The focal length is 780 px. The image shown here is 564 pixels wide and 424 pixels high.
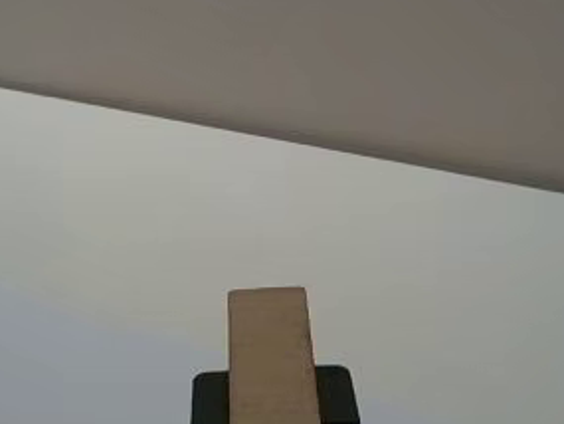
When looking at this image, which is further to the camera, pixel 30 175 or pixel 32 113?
pixel 32 113

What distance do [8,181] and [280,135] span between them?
6.13 inches

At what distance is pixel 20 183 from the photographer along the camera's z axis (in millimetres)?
425

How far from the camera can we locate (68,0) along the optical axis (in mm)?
464

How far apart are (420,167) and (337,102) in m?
0.06

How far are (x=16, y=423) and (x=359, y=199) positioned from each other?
199mm

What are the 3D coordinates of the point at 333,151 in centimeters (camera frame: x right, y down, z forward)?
(2.9, -3.4, 44.2)

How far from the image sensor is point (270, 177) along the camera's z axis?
0.42 m

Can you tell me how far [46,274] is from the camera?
14.36 inches

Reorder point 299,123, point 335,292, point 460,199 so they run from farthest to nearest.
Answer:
1. point 299,123
2. point 460,199
3. point 335,292

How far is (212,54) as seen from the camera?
446 mm

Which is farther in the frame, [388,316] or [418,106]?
[418,106]

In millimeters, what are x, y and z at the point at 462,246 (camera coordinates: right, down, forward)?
(86, 16, 376)

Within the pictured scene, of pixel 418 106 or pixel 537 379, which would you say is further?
pixel 418 106

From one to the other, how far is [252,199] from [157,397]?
133 mm

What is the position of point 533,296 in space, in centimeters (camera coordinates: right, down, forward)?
(11.1, 3.7, 35.0)

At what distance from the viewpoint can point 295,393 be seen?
155 mm

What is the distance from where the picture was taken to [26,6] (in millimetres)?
479

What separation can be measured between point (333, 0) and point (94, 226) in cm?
16.8

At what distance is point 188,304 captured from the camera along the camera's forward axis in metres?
0.35

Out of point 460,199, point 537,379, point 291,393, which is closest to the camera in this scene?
point 291,393

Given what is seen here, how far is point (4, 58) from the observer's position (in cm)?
50.9

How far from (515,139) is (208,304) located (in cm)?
18.1
